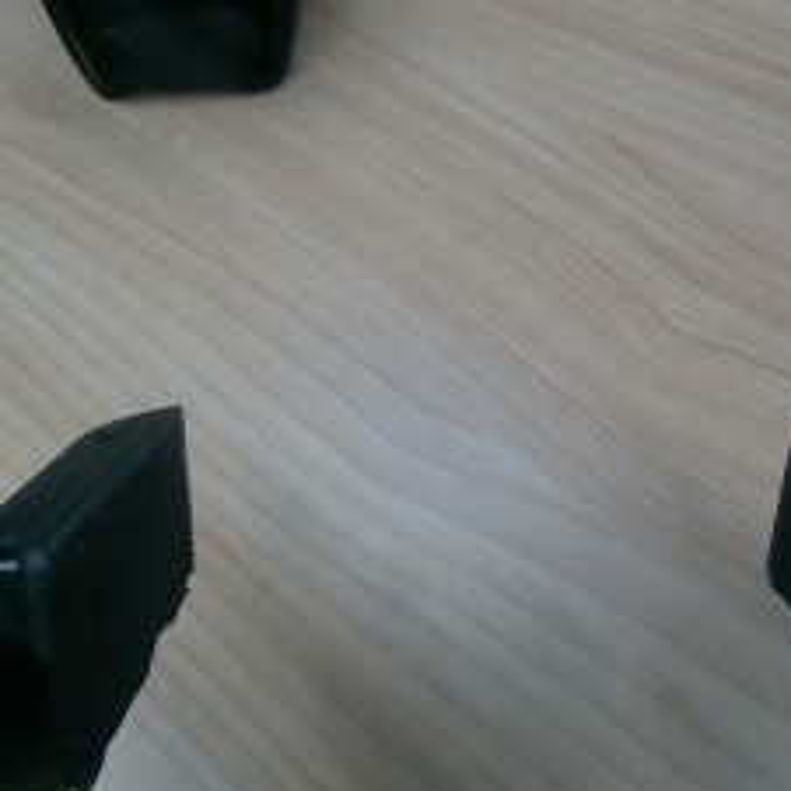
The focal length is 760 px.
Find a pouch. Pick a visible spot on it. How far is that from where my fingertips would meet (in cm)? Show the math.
Where the fingertips would meet: pixel (465, 463), depth ≈ 11.2 cm
Pouch: pixel (173, 43), depth ≈ 20.6 cm
Ahead = object depth - fingertip depth = 20.6 - 11.2 = 9.4 cm
Right of the fingertips ≈ -7.2 cm
Down from the fingertips ≈ -10.9 cm
Total distance = √(ahead² + right² + down²) = √(9.4² + (-7.2)² + (-10.9)²) = 16.1 cm
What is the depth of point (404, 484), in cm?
14.6
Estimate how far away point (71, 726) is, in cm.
6.8
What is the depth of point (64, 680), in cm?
6.7
